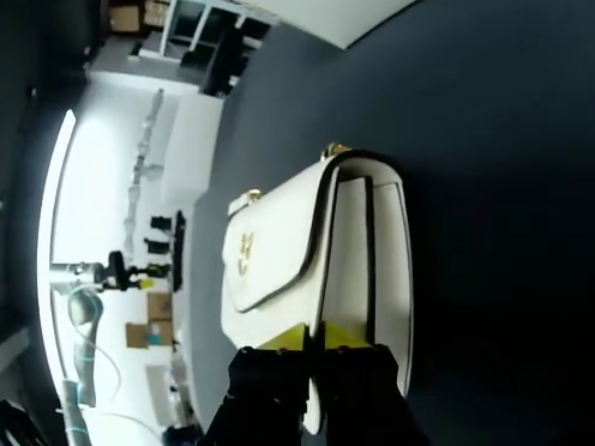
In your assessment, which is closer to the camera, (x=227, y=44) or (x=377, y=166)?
(x=377, y=166)

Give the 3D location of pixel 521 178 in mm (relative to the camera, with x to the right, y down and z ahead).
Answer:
(104, -22, 84)

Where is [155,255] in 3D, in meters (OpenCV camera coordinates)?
(-1.573, 0.355, 2.489)

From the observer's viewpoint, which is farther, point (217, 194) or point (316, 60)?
point (217, 194)

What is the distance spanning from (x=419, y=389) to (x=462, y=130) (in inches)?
5.95

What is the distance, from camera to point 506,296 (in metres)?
0.09

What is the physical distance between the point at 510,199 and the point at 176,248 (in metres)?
2.14

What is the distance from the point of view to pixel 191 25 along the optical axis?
2.60 meters

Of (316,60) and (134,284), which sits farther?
(134,284)

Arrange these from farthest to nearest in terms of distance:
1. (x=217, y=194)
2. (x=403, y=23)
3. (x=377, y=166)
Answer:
(x=217, y=194) → (x=403, y=23) → (x=377, y=166)

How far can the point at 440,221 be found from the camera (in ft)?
0.41

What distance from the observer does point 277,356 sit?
0.08 m

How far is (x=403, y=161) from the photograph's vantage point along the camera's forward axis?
0.490 ft

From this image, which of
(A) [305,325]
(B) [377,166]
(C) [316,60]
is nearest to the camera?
(A) [305,325]

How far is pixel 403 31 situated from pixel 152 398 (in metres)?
3.84

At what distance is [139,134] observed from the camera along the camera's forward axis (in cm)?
271.5

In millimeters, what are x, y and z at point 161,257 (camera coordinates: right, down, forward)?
(-1413, 346, 2358)

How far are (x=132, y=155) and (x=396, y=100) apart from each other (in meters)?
3.39

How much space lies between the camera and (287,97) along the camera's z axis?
321 mm

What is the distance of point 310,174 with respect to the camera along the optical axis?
0.440ft

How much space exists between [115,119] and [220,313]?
344.5 centimetres

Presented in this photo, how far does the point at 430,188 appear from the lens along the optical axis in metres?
0.13

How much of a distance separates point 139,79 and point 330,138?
12.472 feet
